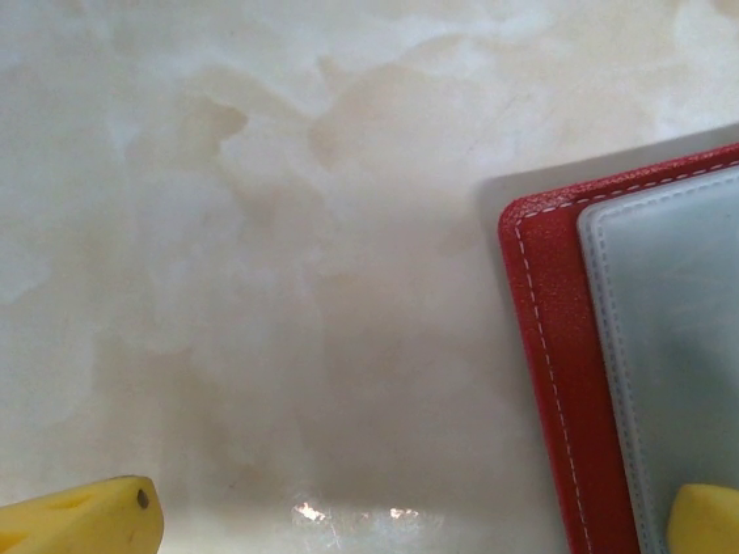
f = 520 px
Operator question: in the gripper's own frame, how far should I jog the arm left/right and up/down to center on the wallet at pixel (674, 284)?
Move the gripper 45 mm right and 38 mm up.
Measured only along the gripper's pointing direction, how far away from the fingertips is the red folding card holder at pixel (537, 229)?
About 22 mm along the axis.
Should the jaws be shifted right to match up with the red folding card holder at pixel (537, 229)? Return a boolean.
true
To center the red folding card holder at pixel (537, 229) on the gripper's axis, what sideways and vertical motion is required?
Shift 22 mm right and 46 mm up.
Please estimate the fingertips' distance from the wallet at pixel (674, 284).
Approximately 60 mm.
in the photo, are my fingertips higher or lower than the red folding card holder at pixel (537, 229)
In the photo, the fingertips appear lower than the red folding card holder at pixel (537, 229).
